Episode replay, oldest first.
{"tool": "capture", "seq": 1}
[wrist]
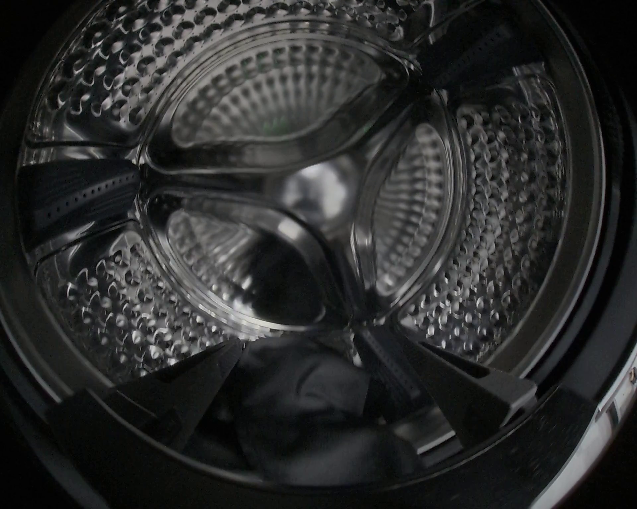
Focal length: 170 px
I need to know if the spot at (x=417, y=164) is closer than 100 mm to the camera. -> No.
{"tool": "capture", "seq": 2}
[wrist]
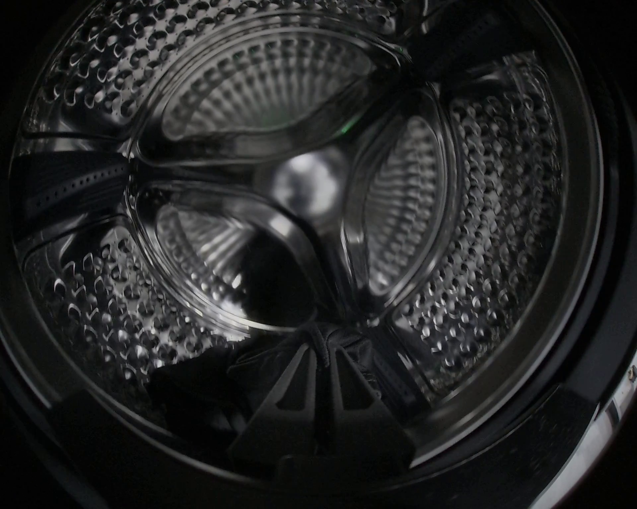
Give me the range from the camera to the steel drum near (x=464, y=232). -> 216 mm.
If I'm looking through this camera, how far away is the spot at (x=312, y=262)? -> 229 mm.
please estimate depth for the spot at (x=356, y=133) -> 163 mm.
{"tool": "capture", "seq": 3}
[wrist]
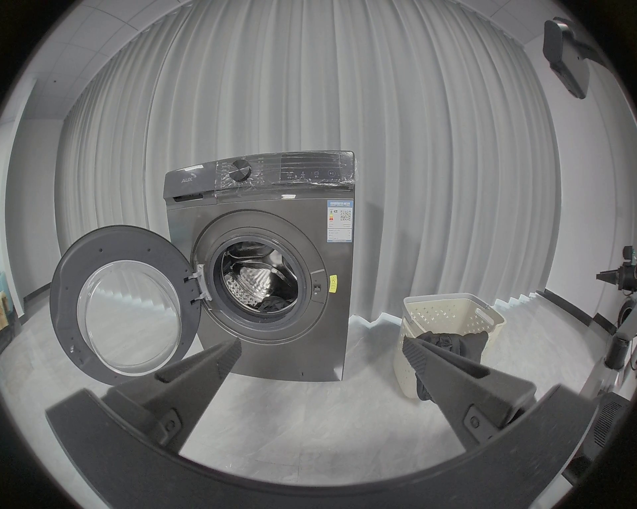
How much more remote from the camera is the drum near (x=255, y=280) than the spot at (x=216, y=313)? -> 271 mm.
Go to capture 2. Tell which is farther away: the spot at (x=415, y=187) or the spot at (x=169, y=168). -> The spot at (x=415, y=187).
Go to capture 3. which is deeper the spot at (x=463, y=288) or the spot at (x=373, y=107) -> The spot at (x=463, y=288).
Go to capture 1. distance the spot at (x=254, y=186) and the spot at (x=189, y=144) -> 108 mm.
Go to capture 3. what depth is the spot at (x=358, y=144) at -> 787 mm.
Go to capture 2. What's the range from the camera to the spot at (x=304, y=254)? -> 223 mm.
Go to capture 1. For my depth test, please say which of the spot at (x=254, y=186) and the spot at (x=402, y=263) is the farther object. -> The spot at (x=402, y=263).
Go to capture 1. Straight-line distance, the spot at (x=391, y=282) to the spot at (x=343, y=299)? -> 95 mm.
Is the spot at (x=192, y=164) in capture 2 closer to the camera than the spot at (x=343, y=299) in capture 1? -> Yes.
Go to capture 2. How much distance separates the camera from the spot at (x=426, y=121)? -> 185 mm.
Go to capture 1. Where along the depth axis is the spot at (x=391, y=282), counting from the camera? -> 291 mm.
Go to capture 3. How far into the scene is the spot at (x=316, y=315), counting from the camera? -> 529 mm.
